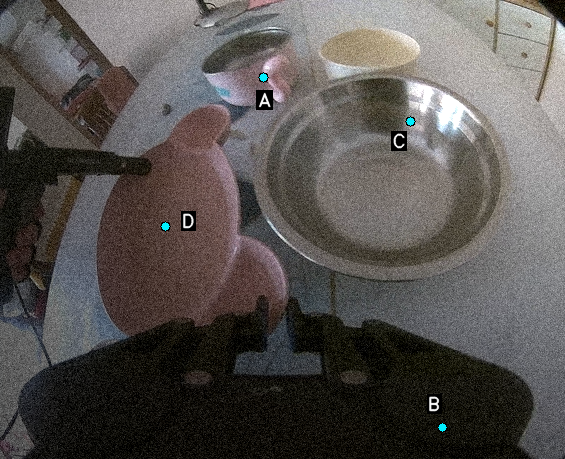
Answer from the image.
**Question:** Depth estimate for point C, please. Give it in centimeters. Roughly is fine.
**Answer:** 20

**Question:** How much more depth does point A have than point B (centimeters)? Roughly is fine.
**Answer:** 22

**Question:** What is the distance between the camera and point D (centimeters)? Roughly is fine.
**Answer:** 21

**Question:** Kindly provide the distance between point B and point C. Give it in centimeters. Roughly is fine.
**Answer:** 24

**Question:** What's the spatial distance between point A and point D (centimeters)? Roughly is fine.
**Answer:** 20

